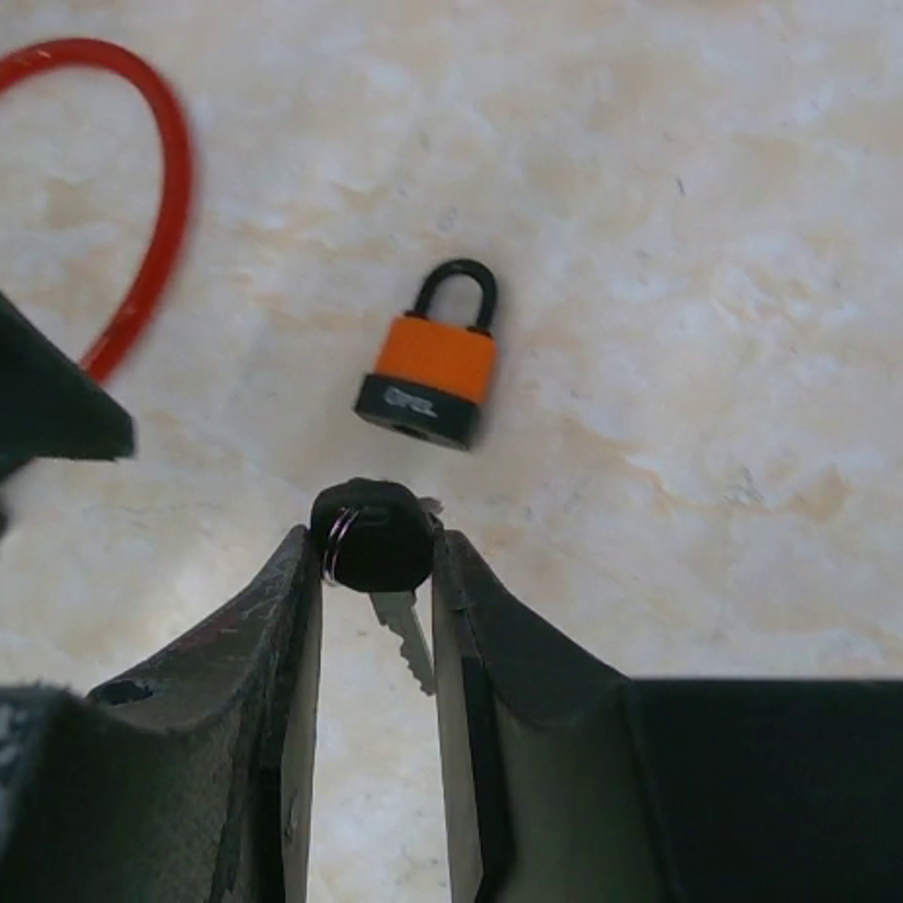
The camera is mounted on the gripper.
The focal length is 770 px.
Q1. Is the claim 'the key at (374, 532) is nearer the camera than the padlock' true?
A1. yes

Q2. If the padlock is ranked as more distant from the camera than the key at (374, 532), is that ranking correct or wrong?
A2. correct

